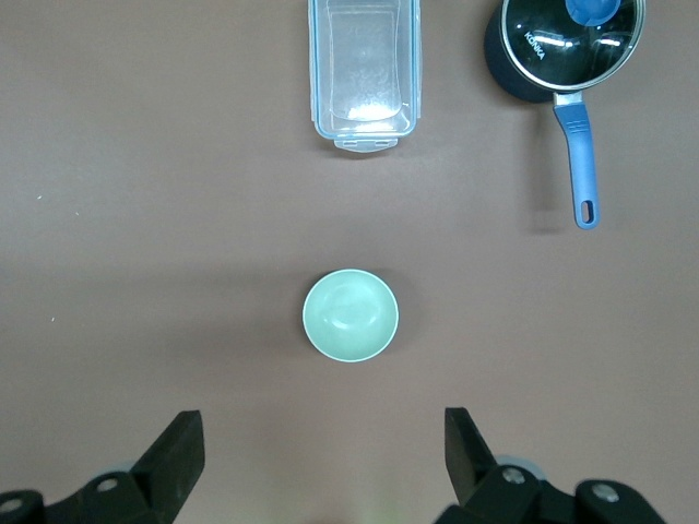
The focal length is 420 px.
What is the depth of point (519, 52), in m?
0.52
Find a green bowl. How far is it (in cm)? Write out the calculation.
Position in the image: (351, 308)
Endpoints: (303, 315), (398, 315)
Size in pixels = 398 - 303 = 95 px
Real size: about 13.8 cm
Depth = focal length * real size / size in pixels = 420 * 13.8 / 95 = 61.0 cm
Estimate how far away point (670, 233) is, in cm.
62.3
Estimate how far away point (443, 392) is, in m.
0.66
